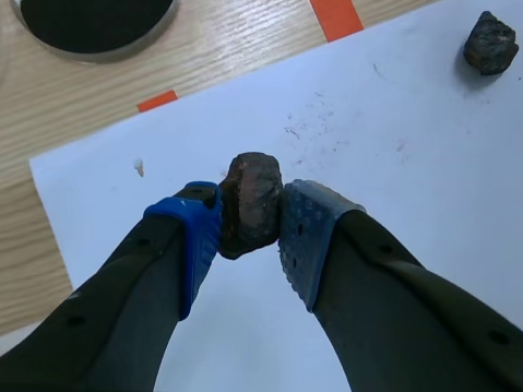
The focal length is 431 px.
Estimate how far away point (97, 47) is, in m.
0.20
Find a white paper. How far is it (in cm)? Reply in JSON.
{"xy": [428, 176], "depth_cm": 20.5}
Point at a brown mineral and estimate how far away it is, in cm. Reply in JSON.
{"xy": [252, 203], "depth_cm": 14.7}
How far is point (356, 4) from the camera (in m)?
0.21
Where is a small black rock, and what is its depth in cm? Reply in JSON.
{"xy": [492, 43], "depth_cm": 19.3}
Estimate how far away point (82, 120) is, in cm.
21.0
